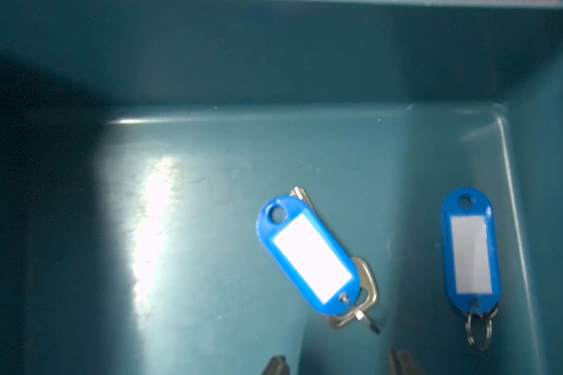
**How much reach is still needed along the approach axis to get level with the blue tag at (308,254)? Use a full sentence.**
Projected onto the approach axis, the distance from the fingertips to the blue tag at (308,254) comes to 2.9cm.

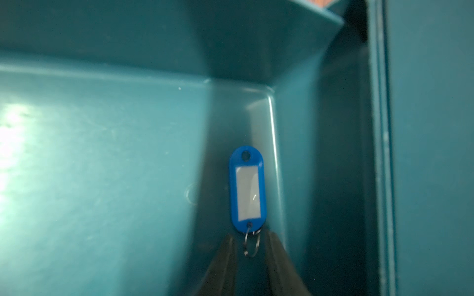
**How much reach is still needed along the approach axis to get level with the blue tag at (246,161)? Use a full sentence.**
Projected onto the approach axis, the distance from the fingertips to the blue tag at (246,161) comes to 2.4cm.

